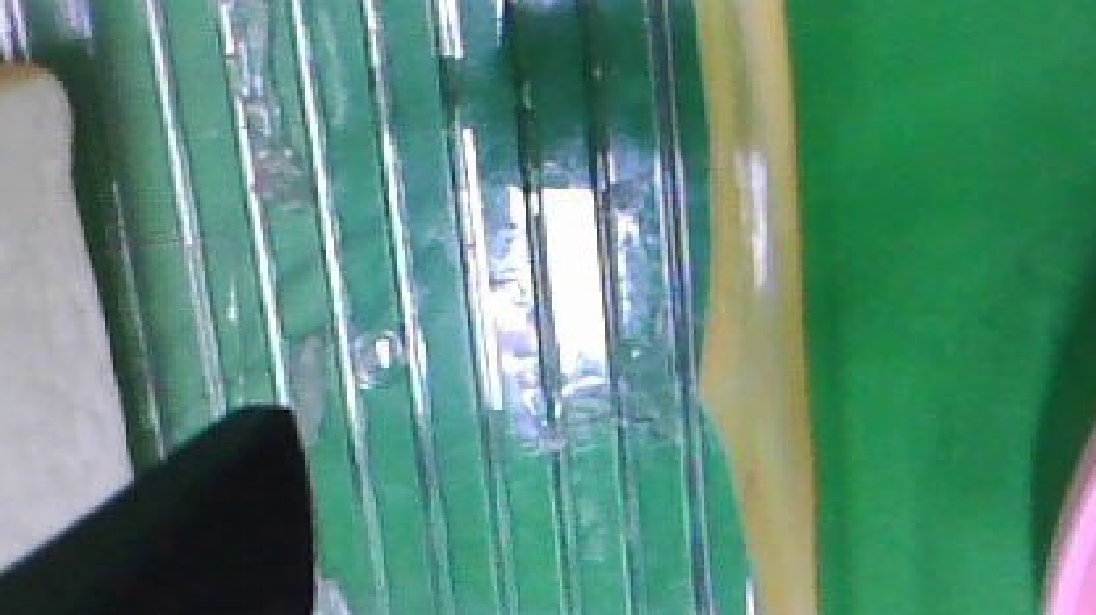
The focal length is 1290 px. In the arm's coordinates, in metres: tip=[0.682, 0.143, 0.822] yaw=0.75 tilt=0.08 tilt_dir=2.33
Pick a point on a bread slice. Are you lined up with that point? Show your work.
Bread slice: pixel (3, 419)
Where the gripper would land: (711, 201)
Offset right in the picture ≈ -0.096 m
Offset up in the picture ≈ -0.023 m
Picture right, in the arm's axes = (cos(yaw), sin(yaw)) = (cos(0.75), sin(0.75)) = (0.732, 0.682)
Picture up, in the arm's axes = (-sin(yaw), cos(yaw)) = (-0.682, 0.732)
Move = offset right · picture right + offset up · picture up = -0.096 · (0.732, 0.682) + (-0.023) · (-0.682, 0.732) = (-0.055, -0.082) m
New position = tip + move = (0.682, 0.143) + (-0.055, -0.082) = (0.627, 0.061) m
Distance to move = √((-0.055)² + (-0.082)²) = 0.099 m
Lined up (within 0.02 m)? 0.099 ≥ 0.02, so no
